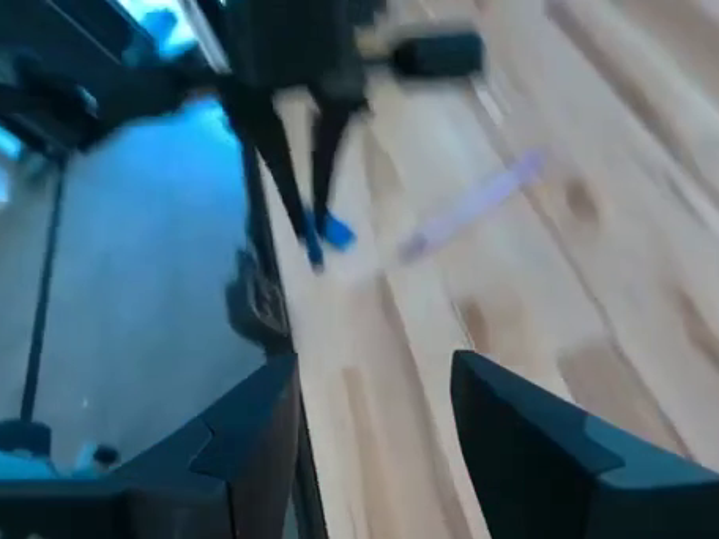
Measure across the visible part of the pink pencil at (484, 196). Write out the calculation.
Actual span ≈ 13.7 cm
Opposite edges: (401, 256), (542, 156)
Apparent span = sqrt((542 - 401)^2 + (256 - 156)^2) = 173 px
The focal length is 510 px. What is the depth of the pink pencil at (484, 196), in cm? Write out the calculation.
Distance = focal length * actual span / apparent span = 510 * 13.7 / 173 = 40.4 cm
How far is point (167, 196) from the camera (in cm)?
214.1
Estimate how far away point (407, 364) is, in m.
0.376
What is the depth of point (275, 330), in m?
0.414
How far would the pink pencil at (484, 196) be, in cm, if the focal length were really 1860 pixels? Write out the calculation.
Distance = focal length * actual span / apparent span = 1860 * 13.7 / 173 = 147.3 cm
